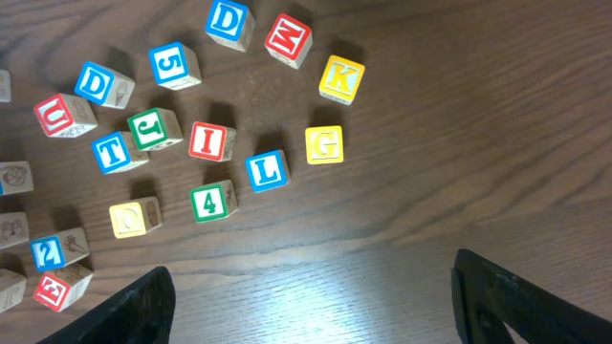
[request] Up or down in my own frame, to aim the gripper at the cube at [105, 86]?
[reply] up
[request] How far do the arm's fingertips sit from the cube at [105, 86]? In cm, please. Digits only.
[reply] 26.9
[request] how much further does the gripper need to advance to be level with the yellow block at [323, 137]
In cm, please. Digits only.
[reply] 17.5
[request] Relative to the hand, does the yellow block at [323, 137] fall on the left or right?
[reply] right
